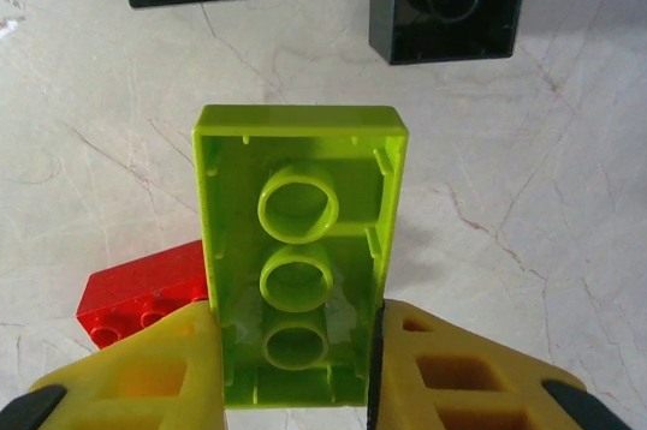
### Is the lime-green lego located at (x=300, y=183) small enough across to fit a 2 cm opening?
no

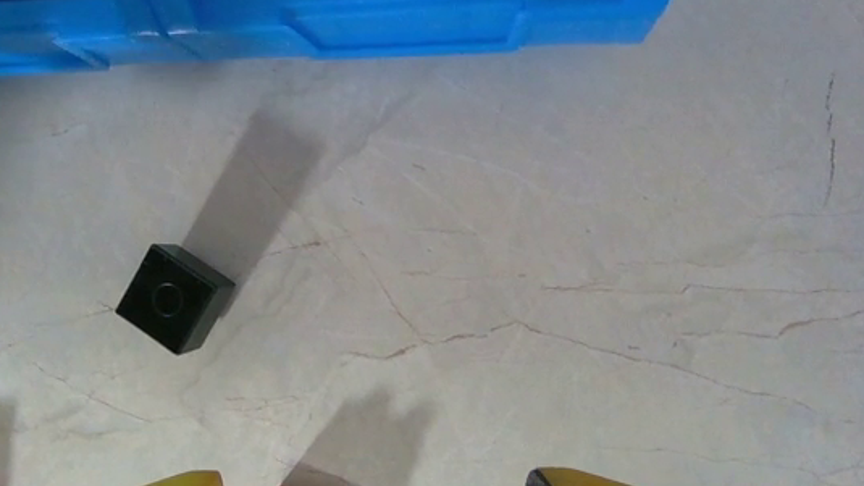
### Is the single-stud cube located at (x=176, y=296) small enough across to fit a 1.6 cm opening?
no

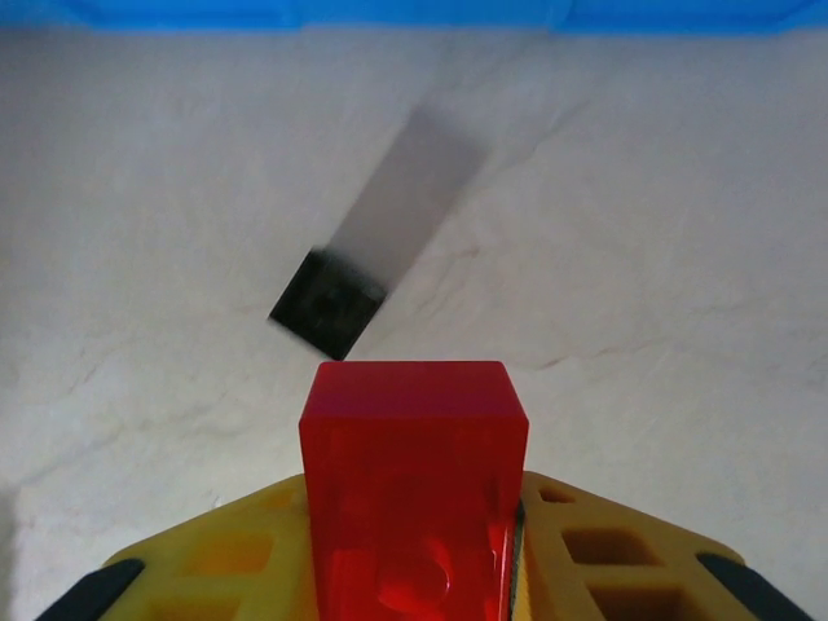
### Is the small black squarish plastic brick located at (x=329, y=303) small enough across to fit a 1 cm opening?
no

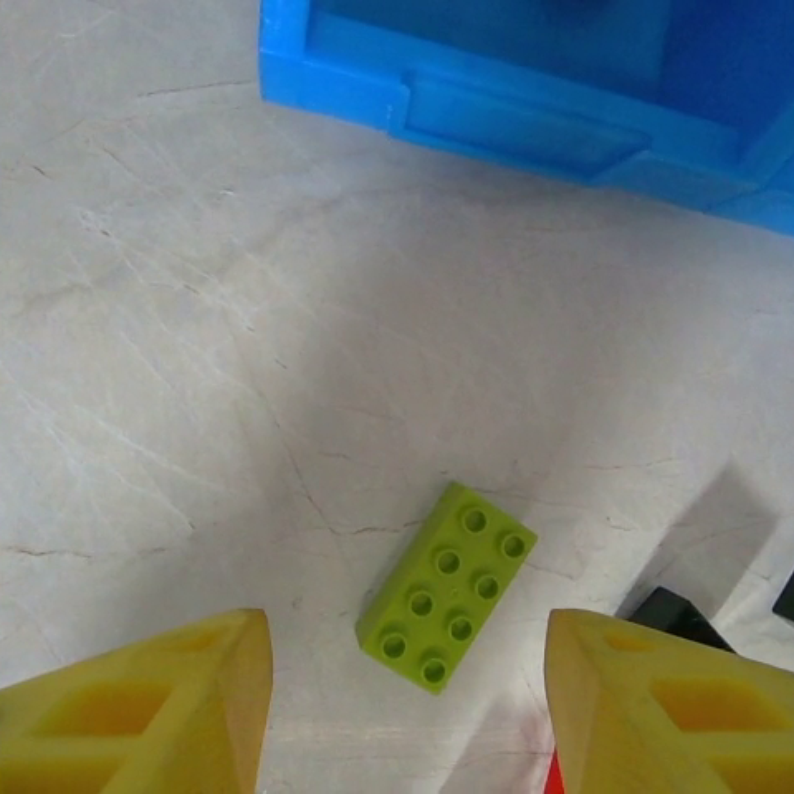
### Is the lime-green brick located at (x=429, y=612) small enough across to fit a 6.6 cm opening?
yes

